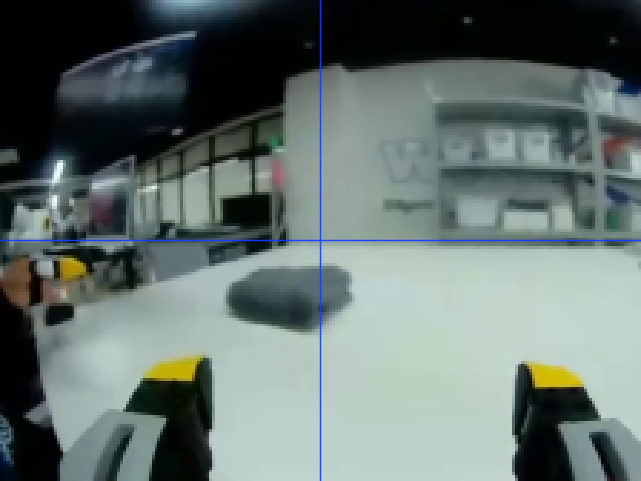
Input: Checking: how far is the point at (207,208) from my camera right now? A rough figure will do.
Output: Estimated at 4.56 m.
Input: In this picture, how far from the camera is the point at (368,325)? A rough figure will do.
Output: Its depth is about 0.39 m.
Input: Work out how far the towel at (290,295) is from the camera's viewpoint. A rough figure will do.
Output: The depth is 0.41 m.
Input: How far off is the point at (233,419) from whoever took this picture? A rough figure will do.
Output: Looks like 0.20 m.
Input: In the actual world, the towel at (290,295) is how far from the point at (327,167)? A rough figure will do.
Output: About 2.63 m.
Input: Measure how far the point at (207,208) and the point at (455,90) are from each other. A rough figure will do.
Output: My estimate is 4.27 m.
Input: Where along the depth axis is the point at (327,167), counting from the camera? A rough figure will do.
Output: Maybe 2.88 m.
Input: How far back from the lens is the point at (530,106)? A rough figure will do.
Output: I'd say 1.54 m.
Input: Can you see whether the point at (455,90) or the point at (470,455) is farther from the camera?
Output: The point at (455,90) is deeper.
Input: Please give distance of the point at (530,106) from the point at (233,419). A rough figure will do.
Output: They're about 2.62 m apart.
